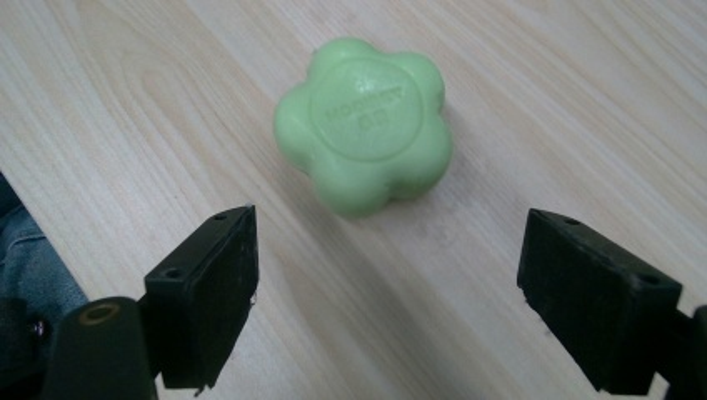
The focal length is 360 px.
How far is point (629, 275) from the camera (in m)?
0.06
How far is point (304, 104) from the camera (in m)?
0.12
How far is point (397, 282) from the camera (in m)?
0.15
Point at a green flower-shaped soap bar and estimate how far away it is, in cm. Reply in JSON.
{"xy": [362, 132], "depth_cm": 12.2}
